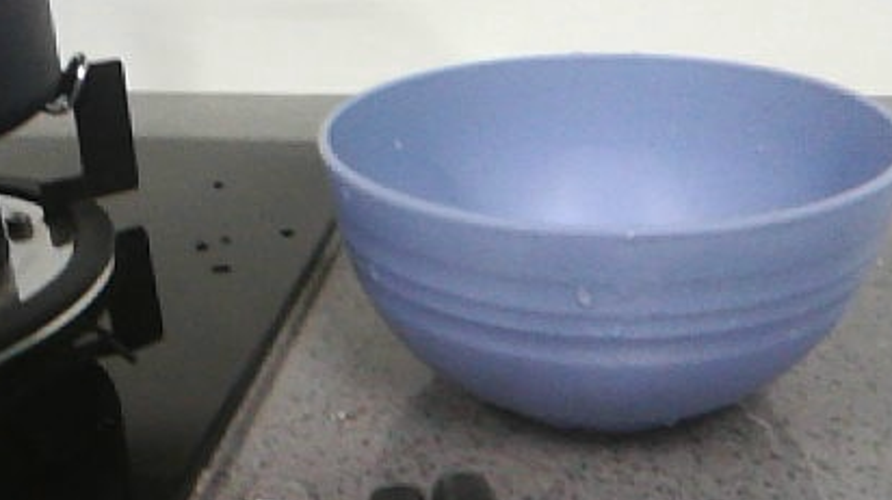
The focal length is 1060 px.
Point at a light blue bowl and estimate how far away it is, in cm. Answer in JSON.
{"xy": [611, 239], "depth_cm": 21.2}
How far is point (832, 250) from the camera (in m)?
0.224
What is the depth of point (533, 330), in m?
0.231
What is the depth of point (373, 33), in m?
0.577
